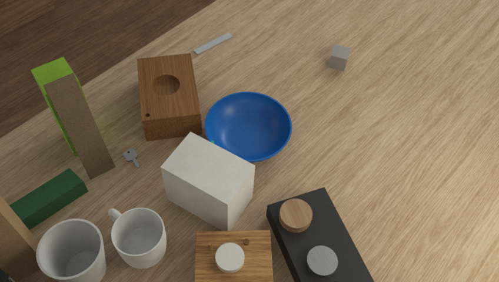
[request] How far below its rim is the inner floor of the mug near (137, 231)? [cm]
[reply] 5.3
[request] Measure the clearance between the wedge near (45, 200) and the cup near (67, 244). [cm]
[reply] 7.1
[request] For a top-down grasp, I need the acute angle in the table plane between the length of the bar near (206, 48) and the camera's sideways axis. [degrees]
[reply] 39
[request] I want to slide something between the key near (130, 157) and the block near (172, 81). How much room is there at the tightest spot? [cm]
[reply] 2.6
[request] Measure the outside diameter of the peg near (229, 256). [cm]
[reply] 3.9
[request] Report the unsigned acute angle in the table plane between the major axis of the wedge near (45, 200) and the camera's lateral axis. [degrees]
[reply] 42
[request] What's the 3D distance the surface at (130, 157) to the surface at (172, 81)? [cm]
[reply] 14.8
